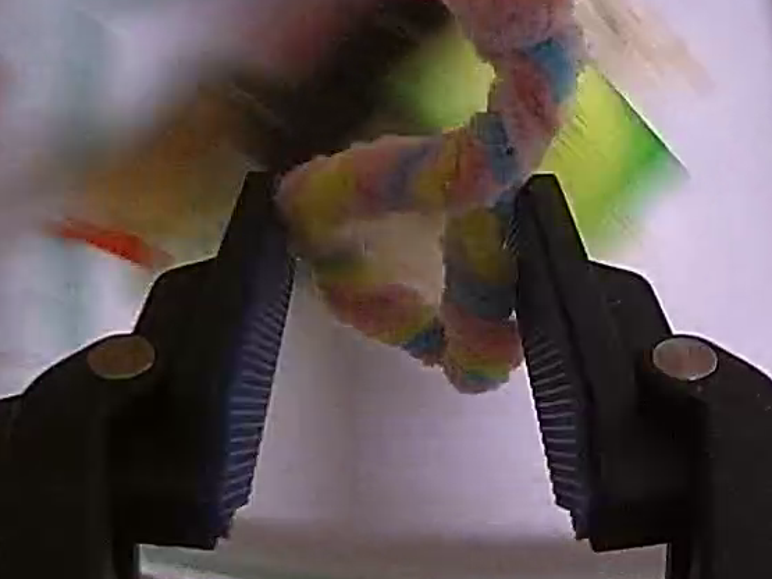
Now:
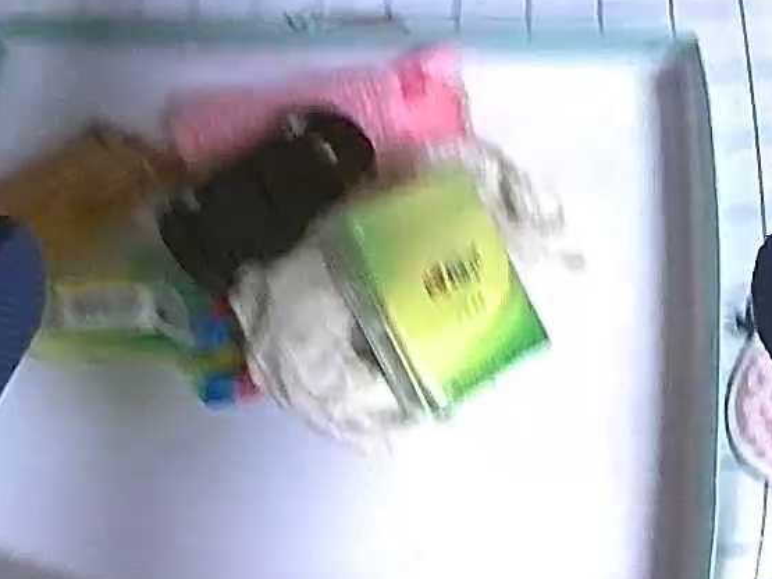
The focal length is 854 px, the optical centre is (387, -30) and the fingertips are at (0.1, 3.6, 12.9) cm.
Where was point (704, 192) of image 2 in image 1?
out of view
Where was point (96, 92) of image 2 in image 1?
[192, 39]
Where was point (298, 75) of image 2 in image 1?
out of view
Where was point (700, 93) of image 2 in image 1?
out of view
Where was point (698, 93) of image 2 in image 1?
out of view
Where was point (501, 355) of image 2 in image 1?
[635, 199]
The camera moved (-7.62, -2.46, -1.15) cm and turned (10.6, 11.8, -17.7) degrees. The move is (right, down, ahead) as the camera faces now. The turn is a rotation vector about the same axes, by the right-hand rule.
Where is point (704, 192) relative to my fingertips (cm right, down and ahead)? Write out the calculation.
Match in image 1: out of view, so can't triangulate
Depth ≈ 27.2 cm
Right of the camera ≈ 10.9 cm
Down from the camera ≈ 7.6 cm
From the fingertips = (right, down, depth) - fingertips = (10.9, 7.6, 27.2) - (0.1, 3.6, 12.9) = (10.8, 4.0, 14.3) cm
If I closed now, would that point be between the fingertips? no
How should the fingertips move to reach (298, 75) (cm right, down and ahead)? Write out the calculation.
Match in image 1: out of view, so can't triangulate
Depth ≈ 33.5 cm
Right of the camera = (x - centre x) · depth / focal length = (298 - 387) · 33.5 / 854 = -3.5 cm
Down from the camera = (y - centre y) · depth / focal length = (75 - (-30)) · 33.5 / 854 = 4.1 cm
From the fingertips = (right, down, depth) - fingertips = (-3.5, 4.1, 33.5) - (0.1, 3.6, 12.9) = (-3.6, 0.5, 20.6) cm
If I closed now, would that point be between the fingertips? no
